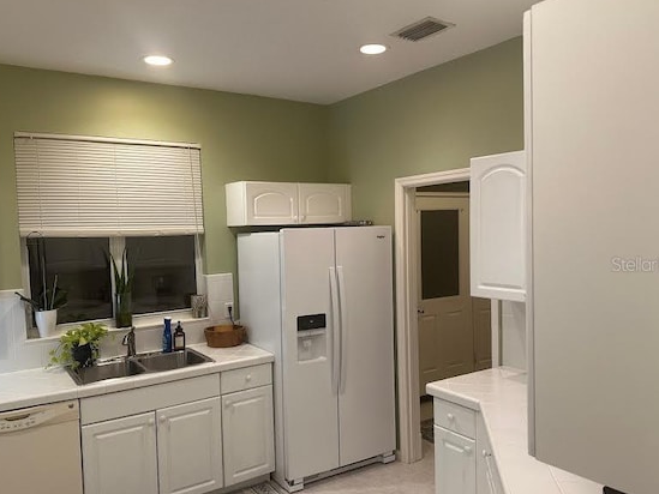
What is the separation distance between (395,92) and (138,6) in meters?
2.00

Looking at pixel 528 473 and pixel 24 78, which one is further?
pixel 24 78

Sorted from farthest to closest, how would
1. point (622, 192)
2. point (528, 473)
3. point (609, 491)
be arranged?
point (528, 473) → point (609, 491) → point (622, 192)

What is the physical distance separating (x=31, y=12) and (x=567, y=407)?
2.73m

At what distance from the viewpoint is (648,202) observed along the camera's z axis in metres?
0.79

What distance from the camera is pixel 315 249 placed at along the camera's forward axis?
365cm

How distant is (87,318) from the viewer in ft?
12.0

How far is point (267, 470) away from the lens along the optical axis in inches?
144

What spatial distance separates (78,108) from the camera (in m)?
3.50

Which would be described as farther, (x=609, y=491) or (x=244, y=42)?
(x=244, y=42)

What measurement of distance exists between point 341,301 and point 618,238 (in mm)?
2965

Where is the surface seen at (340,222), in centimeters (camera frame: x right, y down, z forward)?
(8, -19, 434)

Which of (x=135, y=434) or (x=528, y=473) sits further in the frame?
(x=135, y=434)

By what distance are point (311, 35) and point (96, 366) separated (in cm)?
238

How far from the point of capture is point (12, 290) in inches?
129

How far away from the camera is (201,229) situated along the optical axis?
4.02 m

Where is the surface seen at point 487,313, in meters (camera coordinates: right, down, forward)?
(1.60, 0.68, 5.65)

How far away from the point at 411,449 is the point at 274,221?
1.96m

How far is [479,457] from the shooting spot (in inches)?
100

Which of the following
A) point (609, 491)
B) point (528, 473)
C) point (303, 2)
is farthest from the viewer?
point (303, 2)

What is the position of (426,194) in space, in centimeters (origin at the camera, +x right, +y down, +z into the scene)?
(90, -48, 517)

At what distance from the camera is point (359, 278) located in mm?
3850

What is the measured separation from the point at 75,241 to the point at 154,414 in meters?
1.30
